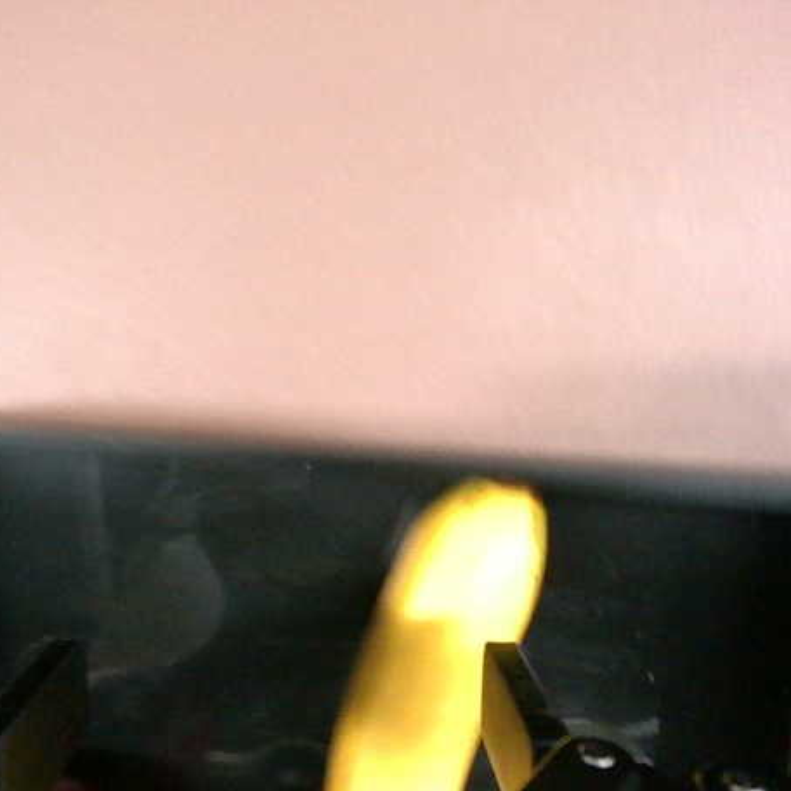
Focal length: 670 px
Should the gripper go up or down in the onboard camera view so it's aimed squarely at the curved yellow banana?

up

Compute the distance along the gripper's forward axis from the finger tips to the curved yellow banana. No need to be exact.

about 14 mm

Sideways, where's the curved yellow banana compared to the fingertips? No need to be exact.

46 mm to the right

